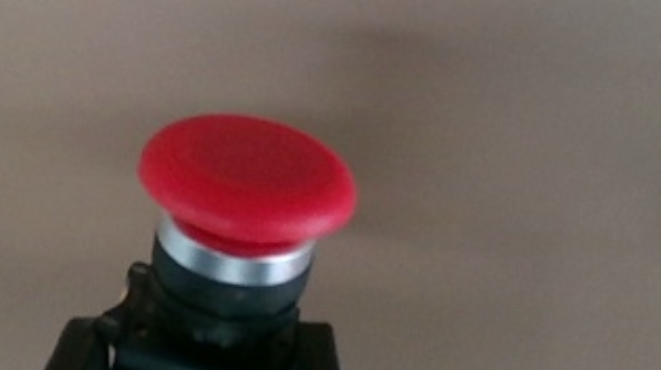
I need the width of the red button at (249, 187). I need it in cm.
Somewhere near 3.9 centimeters.
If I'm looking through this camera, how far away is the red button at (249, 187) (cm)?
14.4 centimeters from the camera.
